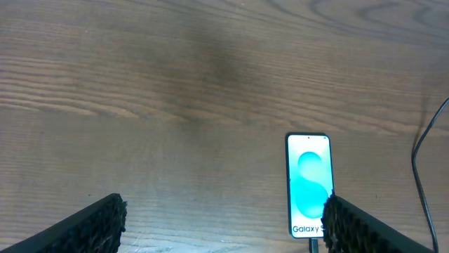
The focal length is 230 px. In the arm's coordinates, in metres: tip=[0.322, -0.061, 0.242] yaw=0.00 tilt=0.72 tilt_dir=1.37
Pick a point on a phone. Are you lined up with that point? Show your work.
Phone: pixel (307, 145)
Where the gripper would land if lowered straight down: (195, 189)
Offset right in the image ≈ 0.176 m
Offset up in the image ≈ 0.072 m
Image right, in the arm's axes = (cos(yaw), sin(yaw)) = (cos(0.00), sin(0.00)) = (1.000, 0.000)
Image up, in the arm's axes = (-sin(yaw), cos(yaw)) = (0.000, 1.000)
Move = offset right × image right + offset up × image up = 0.176 × (1.000, 0.000) + 0.072 × (0.000, 1.000) = (0.176, 0.072) m
Goal = tip + move = (0.322, -0.061) + (0.176, 0.072) = (0.498, 0.011) m
Length of the move = √(0.176² + 0.072²) = 0.190 m
Lined up (within 0.02 m)? 0.190 ≥ 0.02, so no
